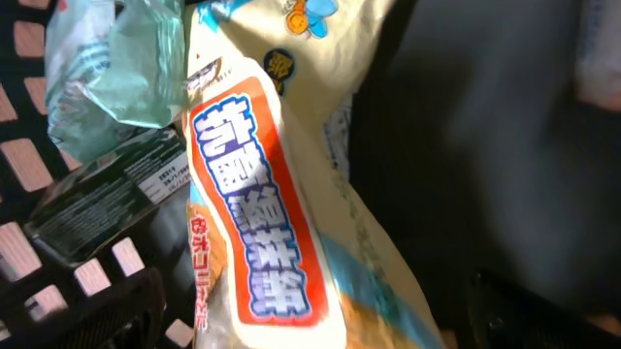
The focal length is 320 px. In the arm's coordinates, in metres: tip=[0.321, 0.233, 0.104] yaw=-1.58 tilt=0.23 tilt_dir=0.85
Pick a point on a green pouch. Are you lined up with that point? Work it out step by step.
Green pouch: at (126, 68)
Where the gripper would land: (313, 274)
Offset right in the image ≈ -0.064 m
Offset up in the image ≈ 0.063 m
Image right, in the arm's axes = (cos(yaw), sin(yaw)) = (cos(-1.58), sin(-1.58)) = (-0.009, -1.000)
Image up, in the arm's axes = (-sin(yaw), cos(yaw)) = (1.000, -0.009)
Move = offset right × image right + offset up × image up = -0.064 × (-0.009, -1.000) + 0.063 × (1.000, -0.009) = (0.064, 0.063) m
Goal = tip + move = (0.321, 0.233) + (0.064, 0.063) = (0.385, 0.296) m
Distance to move = √(0.064² + 0.063²) = 0.090 m
Lined up (within 0.02 m)? 0.090 ≥ 0.02, so no
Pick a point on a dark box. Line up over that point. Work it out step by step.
Dark box: at (107, 199)
Where the gripper would land: (313, 274)
Offset right in the image ≈ -0.084 m
Offset up in the image ≈ 0.014 m
Image right, in the arm's axes = (cos(yaw), sin(yaw)) = (cos(-1.58), sin(-1.58)) = (-0.009, -1.000)
Image up, in the arm's axes = (-sin(yaw), cos(yaw)) = (1.000, -0.009)
Move = offset right × image right + offset up × image up = -0.084 × (-0.009, -1.000) + 0.014 × (1.000, -0.009) = (0.015, 0.084) m
Goal = tip + move = (0.321, 0.233) + (0.015, 0.084) = (0.336, 0.317) m
Distance to move = √(0.015² + 0.084²) = 0.085 m
Lined up already (within 0.02 m)? 0.085 ≥ 0.02, so no
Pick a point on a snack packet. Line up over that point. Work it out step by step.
Snack packet: at (254, 213)
Where the gripper would land: (313, 274)
Offset right in the image ≈ -0.023 m
Offset up in the image ≈ 0.015 m
Image right, in the arm's axes = (cos(yaw), sin(yaw)) = (cos(-1.58), sin(-1.58)) = (-0.009, -1.000)
Image up, in the arm's axes = (-sin(yaw), cos(yaw)) = (1.000, -0.009)
Move = offset right × image right + offset up × image up = -0.023 × (-0.009, -1.000) + 0.015 × (1.000, -0.009) = (0.015, 0.023) m
Goal = tip + move = (0.321, 0.233) + (0.015, 0.023) = (0.336, 0.256) m
Distance to move = √(0.015² + 0.023²) = 0.027 m
Lined up already (within 0.02 m)? 0.027 ≥ 0.02, so no
